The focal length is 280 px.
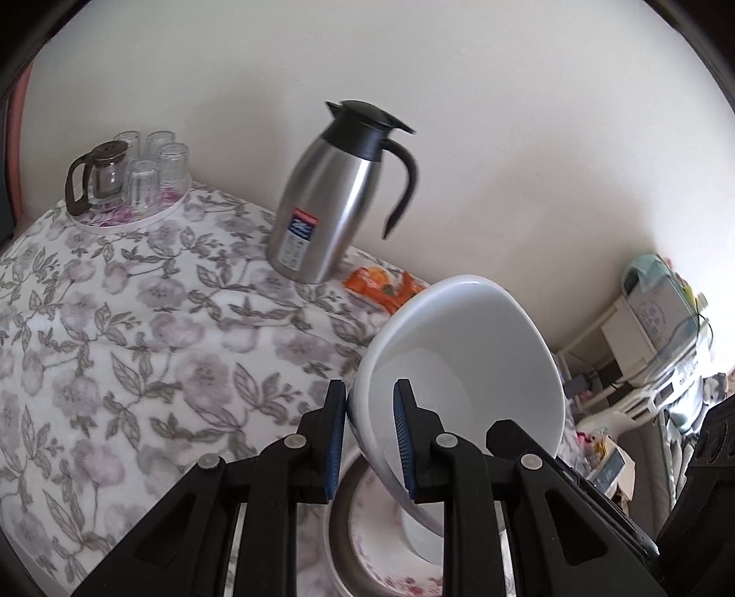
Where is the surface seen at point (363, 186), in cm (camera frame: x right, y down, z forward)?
(-0.4, -16.9, 34.2)

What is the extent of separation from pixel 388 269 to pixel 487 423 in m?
0.427

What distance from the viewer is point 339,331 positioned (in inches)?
15.40

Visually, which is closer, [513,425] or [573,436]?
[513,425]

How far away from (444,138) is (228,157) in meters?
0.413

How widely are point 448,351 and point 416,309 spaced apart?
60 millimetres

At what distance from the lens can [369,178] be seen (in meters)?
0.339

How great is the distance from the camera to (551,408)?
0.408ft

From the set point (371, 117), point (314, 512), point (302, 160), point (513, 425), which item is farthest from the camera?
point (302, 160)

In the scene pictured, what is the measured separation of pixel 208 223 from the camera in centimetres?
41.2

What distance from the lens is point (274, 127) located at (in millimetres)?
411

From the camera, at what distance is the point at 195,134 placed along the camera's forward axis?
0.406m

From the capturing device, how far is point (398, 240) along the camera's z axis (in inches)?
22.20

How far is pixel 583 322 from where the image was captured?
665 mm

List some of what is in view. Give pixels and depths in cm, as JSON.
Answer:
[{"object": "big white bowl", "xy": [464, 368], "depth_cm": 16.0}]

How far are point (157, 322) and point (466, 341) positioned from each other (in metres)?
0.325

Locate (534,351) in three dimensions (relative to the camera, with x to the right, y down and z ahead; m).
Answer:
(0.092, 0.019, 0.135)

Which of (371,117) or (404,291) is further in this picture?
(404,291)
